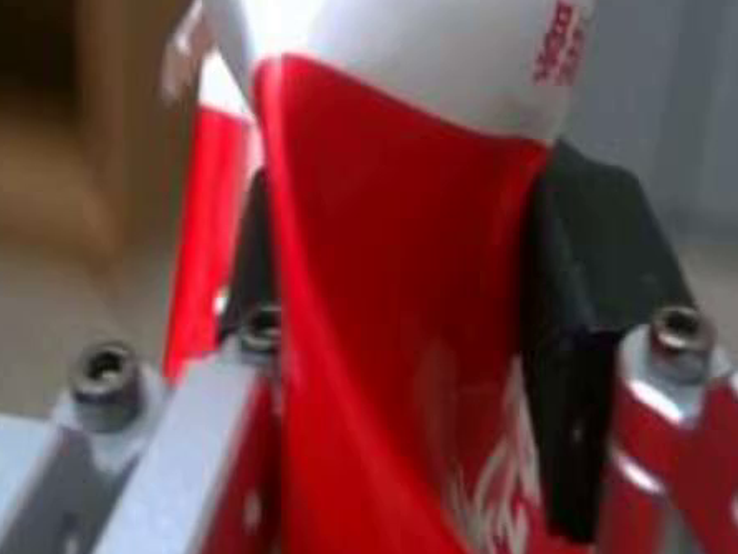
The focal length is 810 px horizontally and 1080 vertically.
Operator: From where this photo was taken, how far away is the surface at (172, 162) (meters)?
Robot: 0.819 meters from the camera.
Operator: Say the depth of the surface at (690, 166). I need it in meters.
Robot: About 0.856 meters.
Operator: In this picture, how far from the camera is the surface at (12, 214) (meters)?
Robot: The depth is 0.759 meters.
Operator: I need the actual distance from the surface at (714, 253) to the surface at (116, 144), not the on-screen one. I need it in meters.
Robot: Straight line: 0.630 meters.
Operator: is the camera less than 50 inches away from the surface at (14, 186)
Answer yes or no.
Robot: yes
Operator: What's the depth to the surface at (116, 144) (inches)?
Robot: That's 27.9 inches.
